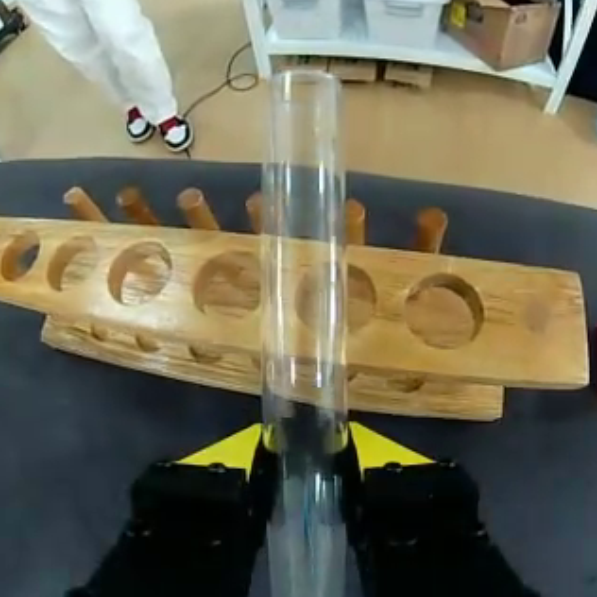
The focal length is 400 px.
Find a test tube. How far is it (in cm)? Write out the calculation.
Pixel: (307, 169)
Endpoints: (263, 388), (344, 388)
Apparent size = 344 − 263 = 81 px
Actual size ≈ 2.1 cm
Depth = focal length × actual size ÷ apparent size = 400 × 2.1 ÷ 81 = 10.4 cm
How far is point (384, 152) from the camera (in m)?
1.24
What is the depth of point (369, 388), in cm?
16.5
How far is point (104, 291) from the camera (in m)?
0.11
